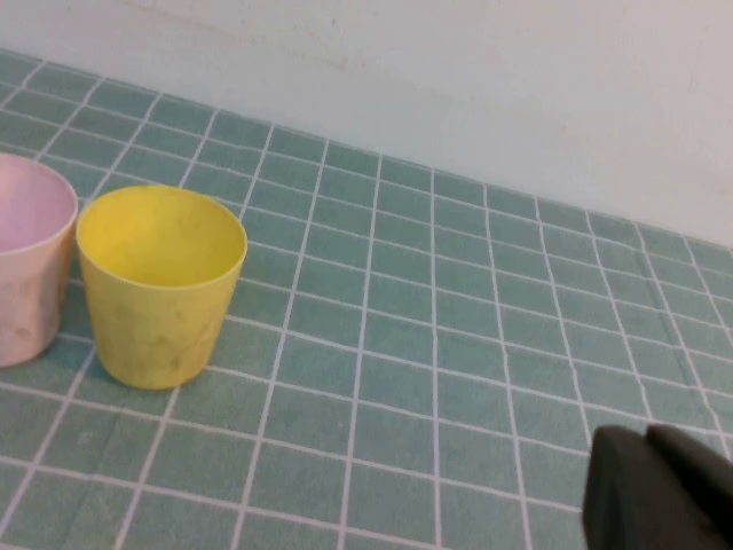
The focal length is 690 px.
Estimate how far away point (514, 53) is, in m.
0.513
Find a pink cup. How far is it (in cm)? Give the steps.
Location: (37, 197)
Edge pixels: (38, 164), (38, 353)
Size in the image = 353 − 164 = 189 px
Physical size ≈ 9.1 cm
Depth = focal length × physical size ÷ size in the image = 690 × 9.1 ÷ 189 = 33.2 cm
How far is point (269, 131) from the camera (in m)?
0.552
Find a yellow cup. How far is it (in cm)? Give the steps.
Location: (162, 249)
Edge pixels: (154, 185), (182, 382)
Size in the image = √((182 − 154)² + (382 − 185)²) = 199 px
Physical size ≈ 9.8 cm
Depth = focal length × physical size ÷ size in the image = 690 × 9.8 ÷ 199 = 34.0 cm
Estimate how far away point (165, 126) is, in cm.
51.9
